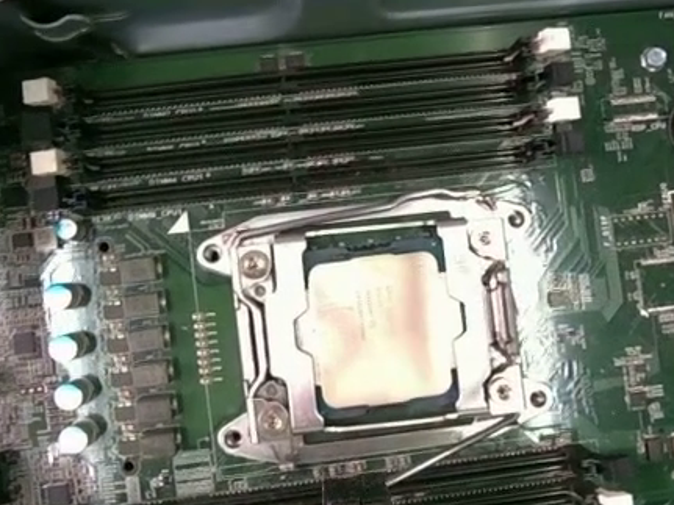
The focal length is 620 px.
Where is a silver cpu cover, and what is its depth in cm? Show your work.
Pixel: (382, 330)
Endpoints: (239, 342), (515, 310)
Apparent size = sqrt((515 - 239)**2 + (342 - 310)**2) = 278 px
True size ~ 8.4 cm
Distance from the camera = focal length * true size / apparent size = 620 * 8.4 / 278 = 18.7 cm
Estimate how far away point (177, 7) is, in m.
0.170
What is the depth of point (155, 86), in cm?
18.5
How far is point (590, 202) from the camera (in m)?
0.195
